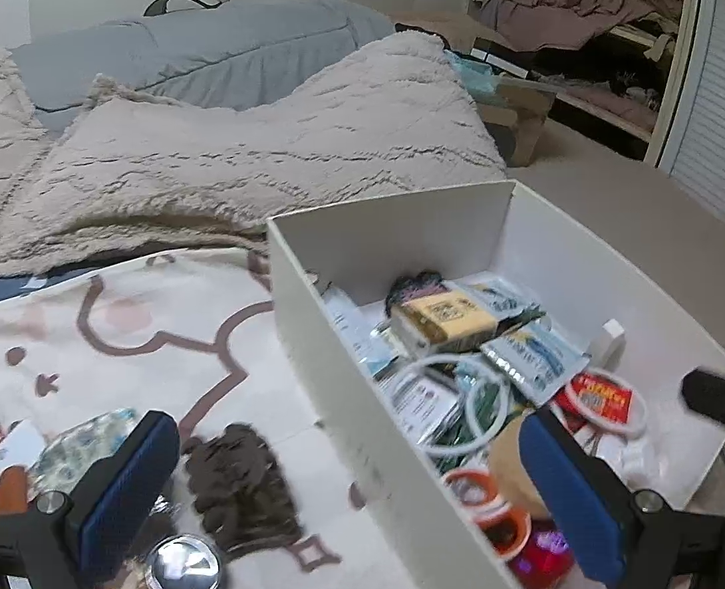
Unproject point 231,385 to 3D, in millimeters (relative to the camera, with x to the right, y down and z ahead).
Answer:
(-103, 72, 305)

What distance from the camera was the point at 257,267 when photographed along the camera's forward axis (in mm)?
403

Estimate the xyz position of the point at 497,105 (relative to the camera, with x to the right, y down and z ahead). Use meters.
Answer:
(0.244, -0.340, 0.655)

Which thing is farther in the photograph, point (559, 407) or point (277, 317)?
point (277, 317)

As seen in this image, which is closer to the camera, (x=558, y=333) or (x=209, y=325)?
(x=209, y=325)

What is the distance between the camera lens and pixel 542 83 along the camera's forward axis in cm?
64.8

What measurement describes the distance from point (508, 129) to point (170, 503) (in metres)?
0.781

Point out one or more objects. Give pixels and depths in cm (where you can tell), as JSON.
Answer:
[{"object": "patterned pouch", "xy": [86, 443], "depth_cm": 21.0}, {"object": "beige fluffy blanket", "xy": [251, 148], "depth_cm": 46.0}, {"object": "white open box", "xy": [322, 321], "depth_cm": 22.5}, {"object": "round mirror compact", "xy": [185, 570]}]

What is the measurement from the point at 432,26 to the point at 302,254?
0.952m

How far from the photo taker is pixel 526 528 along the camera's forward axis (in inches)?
7.38

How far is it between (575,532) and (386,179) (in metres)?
0.386

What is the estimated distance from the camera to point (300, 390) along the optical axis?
0.313 metres

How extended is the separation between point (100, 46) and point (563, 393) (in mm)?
889

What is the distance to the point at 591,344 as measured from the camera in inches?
12.87

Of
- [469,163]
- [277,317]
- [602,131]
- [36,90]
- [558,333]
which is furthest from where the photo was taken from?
[602,131]

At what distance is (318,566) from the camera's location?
209 mm

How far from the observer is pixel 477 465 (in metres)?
0.227

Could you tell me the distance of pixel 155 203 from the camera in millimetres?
375
